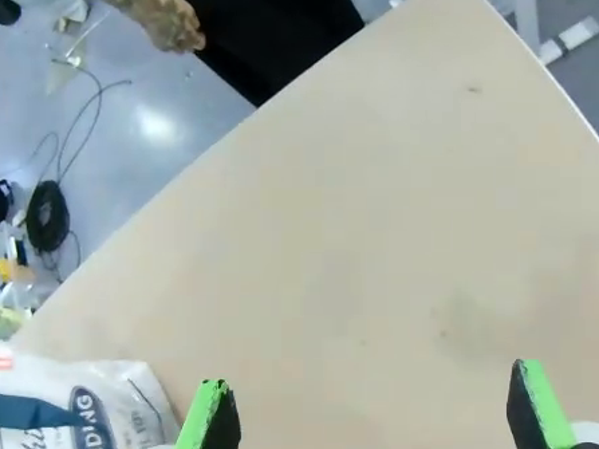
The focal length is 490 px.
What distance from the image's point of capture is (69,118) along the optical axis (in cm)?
240.7

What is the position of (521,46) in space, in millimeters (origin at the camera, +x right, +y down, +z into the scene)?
(222, -185, 437)

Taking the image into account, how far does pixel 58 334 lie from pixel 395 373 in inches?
20.74

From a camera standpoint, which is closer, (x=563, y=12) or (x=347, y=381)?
(x=347, y=381)

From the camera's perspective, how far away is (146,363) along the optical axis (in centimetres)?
59.4

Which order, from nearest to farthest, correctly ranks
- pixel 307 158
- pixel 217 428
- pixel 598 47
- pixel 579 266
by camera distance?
pixel 217 428 → pixel 579 266 → pixel 307 158 → pixel 598 47

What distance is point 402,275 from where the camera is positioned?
0.463m

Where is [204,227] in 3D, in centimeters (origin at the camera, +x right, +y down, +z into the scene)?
(-11.8, 0.3, 59.6)

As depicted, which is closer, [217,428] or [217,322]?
[217,428]

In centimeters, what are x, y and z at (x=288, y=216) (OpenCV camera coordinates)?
(-1.2, -0.9, 53.9)

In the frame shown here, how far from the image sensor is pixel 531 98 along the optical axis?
424 millimetres

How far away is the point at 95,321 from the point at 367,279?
40.9 centimetres

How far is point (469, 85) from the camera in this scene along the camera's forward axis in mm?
459

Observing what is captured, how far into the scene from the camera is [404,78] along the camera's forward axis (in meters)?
0.498

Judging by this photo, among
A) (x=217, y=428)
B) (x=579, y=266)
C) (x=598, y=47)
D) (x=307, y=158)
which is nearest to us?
(x=217, y=428)

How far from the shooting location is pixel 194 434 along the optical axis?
107 millimetres

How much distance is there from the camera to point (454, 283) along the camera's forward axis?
0.435 m

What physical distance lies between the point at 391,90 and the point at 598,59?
1.163m

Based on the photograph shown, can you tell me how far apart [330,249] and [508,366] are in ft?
0.706

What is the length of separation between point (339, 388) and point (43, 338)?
50.9 cm

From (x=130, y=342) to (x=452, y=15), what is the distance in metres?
0.565

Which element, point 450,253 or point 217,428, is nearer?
point 217,428

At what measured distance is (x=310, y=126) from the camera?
546 mm
